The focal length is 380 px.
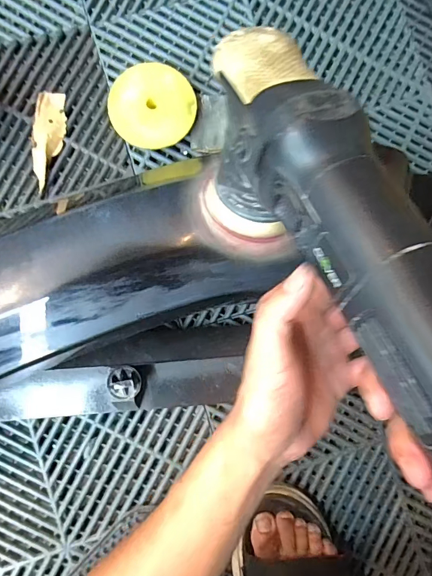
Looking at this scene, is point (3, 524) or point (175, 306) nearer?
point (175, 306)

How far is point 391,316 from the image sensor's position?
0.183 meters

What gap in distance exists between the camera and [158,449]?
453 mm

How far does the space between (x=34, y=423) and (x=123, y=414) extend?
0.336ft

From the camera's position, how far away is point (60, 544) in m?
0.443

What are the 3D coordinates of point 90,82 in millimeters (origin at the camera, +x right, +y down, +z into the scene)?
(-157, -256, 478)

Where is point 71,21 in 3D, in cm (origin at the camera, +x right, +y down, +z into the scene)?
(-18.0, -33.2, 47.9)

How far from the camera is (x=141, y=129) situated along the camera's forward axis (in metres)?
0.452

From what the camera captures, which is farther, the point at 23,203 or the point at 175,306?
the point at 23,203

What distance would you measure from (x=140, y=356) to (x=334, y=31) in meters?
0.478

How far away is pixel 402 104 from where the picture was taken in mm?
497

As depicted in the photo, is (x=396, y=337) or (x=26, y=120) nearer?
(x=396, y=337)

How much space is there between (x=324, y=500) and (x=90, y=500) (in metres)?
0.280

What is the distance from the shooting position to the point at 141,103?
1.474 ft

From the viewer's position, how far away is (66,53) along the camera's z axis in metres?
0.480

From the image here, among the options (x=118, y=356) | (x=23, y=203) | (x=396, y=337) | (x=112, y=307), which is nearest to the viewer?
(x=396, y=337)

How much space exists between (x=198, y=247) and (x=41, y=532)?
0.385 m

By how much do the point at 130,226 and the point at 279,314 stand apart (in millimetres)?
190

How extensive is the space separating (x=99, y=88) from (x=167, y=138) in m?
0.113

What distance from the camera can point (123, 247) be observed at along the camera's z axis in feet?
1.124

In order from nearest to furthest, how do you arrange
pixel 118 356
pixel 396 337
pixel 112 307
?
pixel 396 337, pixel 112 307, pixel 118 356

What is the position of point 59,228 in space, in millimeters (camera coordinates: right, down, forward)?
(-143, -54, 351)

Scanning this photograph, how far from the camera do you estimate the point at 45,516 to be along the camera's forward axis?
0.446 metres
